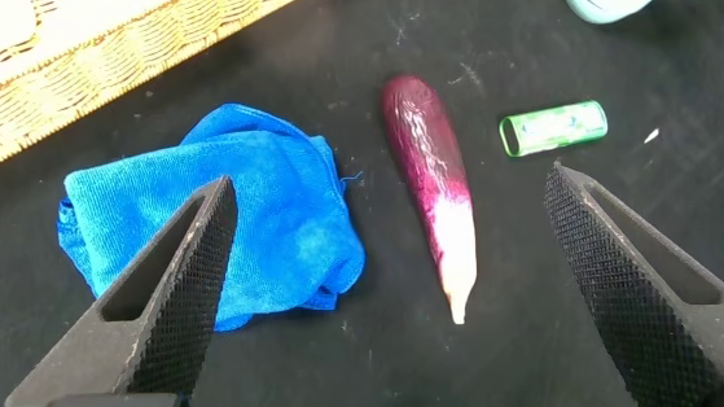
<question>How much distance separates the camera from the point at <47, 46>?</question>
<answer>215 mm</answer>
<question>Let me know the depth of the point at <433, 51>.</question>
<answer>336 mm</answer>
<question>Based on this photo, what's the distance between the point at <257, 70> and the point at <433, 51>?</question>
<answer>140 mm</answer>
